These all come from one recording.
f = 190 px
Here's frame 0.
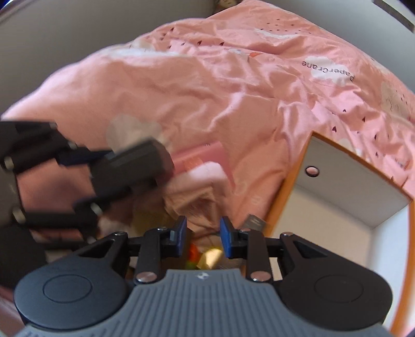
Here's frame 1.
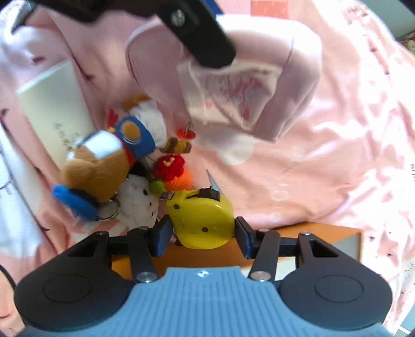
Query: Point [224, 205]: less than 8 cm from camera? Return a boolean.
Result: false
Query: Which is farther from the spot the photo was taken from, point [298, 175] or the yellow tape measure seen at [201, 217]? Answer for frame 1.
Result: Point [298, 175] is farther.
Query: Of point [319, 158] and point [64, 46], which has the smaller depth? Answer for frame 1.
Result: Should be point [64, 46].
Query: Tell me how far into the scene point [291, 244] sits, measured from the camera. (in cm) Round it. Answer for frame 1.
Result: Its depth is about 9 cm.
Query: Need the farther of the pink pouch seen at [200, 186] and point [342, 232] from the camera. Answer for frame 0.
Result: Probably point [342, 232].
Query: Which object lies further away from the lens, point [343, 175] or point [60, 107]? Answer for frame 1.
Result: Looks like point [343, 175].
